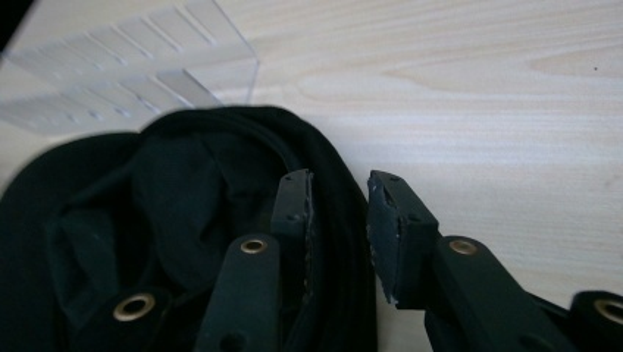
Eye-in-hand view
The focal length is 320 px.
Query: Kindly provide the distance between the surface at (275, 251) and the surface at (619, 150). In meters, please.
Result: 0.187
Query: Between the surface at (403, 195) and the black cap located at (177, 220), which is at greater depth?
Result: black cap located at (177, 220)
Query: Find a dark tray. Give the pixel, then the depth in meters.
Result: Not in view
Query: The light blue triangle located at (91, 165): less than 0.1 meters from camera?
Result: Light blue triangle not visible
